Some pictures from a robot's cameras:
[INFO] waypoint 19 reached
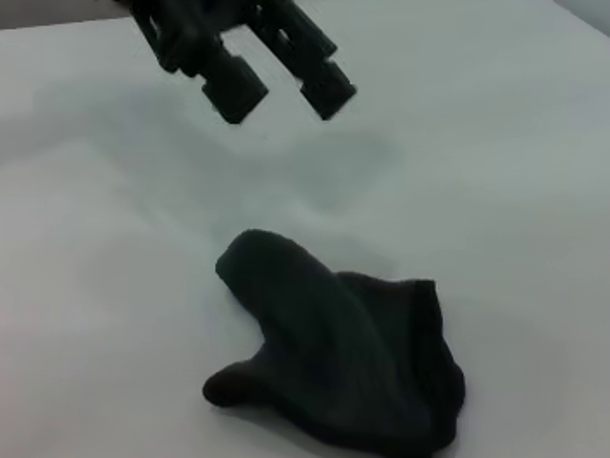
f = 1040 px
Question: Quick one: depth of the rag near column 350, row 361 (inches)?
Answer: roughly 16.8 inches

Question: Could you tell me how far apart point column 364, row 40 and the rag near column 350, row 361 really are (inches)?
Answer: roughly 15.6 inches

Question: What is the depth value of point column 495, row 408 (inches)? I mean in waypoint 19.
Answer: roughly 17.2 inches

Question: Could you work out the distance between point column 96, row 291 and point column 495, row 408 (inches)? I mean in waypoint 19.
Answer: roughly 7.7 inches

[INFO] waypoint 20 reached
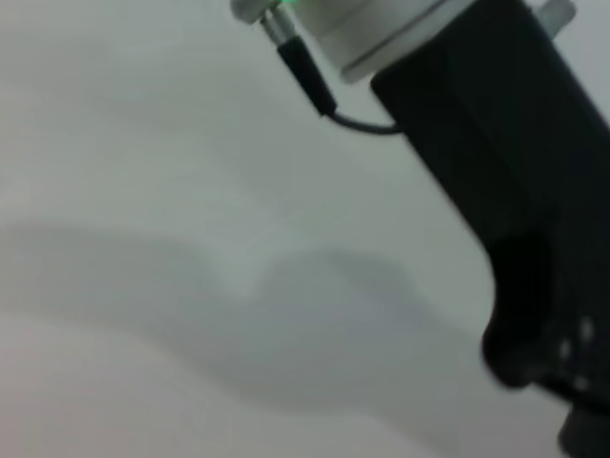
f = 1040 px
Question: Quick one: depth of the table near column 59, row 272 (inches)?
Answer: roughly 18.2 inches

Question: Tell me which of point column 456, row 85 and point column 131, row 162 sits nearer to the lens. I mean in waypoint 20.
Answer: point column 456, row 85

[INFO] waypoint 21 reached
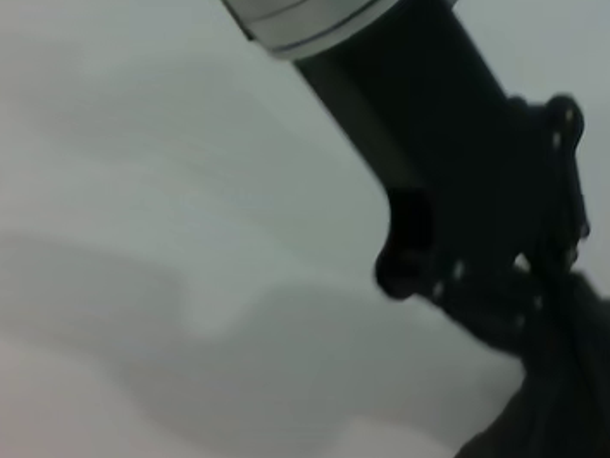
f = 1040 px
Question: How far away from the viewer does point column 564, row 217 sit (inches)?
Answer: roughly 13.1 inches

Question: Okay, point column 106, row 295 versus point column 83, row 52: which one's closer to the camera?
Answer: point column 106, row 295

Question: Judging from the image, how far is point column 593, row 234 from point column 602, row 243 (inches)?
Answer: roughly 0.3 inches

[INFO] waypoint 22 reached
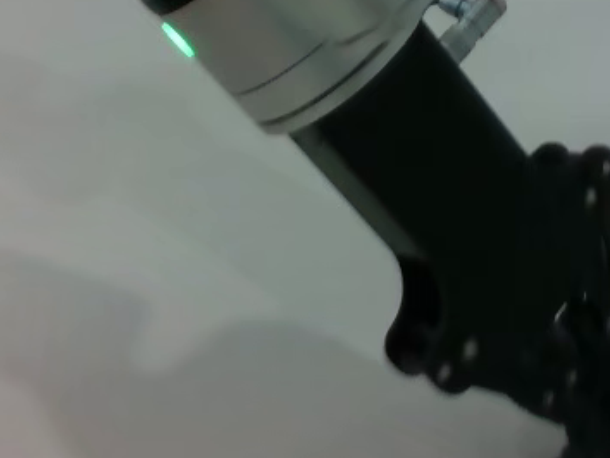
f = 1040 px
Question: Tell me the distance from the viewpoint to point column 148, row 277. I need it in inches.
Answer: roughly 18.0 inches

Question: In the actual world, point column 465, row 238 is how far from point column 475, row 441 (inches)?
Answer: roughly 4.9 inches

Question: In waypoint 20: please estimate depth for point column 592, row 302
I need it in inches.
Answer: roughly 10.0 inches

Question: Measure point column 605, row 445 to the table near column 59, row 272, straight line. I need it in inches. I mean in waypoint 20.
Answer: roughly 10.5 inches

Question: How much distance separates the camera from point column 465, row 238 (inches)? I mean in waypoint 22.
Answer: roughly 10.9 inches

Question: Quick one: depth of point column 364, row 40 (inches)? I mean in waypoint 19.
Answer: roughly 30.3 inches

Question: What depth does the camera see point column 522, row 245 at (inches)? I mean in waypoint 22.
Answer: roughly 11.2 inches

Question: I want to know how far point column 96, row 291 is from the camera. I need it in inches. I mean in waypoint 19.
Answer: roughly 19.8 inches

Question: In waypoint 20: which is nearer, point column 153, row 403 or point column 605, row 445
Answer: point column 605, row 445

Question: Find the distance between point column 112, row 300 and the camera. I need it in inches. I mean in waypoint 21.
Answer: roughly 17.6 inches

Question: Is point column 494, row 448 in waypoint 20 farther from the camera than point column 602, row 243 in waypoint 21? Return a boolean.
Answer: false

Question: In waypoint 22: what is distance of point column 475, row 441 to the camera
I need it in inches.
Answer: roughly 14.8 inches

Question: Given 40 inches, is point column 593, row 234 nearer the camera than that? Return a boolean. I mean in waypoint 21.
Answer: true

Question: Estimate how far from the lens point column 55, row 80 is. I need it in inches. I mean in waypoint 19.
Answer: roughly 27.6 inches

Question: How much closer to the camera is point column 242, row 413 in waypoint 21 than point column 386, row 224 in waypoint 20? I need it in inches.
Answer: 4.0 inches

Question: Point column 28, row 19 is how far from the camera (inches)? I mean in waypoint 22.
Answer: roughly 26.9 inches

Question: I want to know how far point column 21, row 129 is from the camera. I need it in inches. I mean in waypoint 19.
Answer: roughly 25.2 inches

